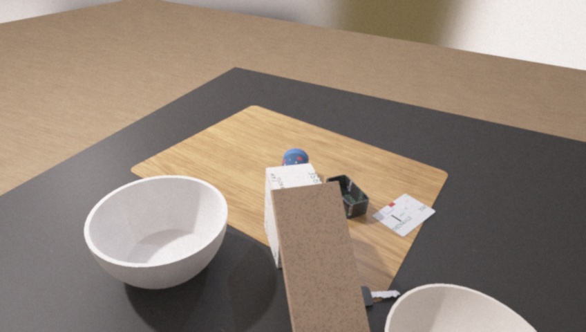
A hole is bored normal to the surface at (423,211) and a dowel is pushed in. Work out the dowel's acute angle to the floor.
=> 90 degrees
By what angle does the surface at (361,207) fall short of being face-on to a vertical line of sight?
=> 90 degrees
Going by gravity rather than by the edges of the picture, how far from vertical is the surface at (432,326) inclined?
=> 58 degrees
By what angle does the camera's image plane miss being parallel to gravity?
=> 34 degrees
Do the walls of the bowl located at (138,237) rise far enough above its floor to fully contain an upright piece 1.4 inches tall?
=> Yes
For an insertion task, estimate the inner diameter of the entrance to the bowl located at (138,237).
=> 5.5 inches
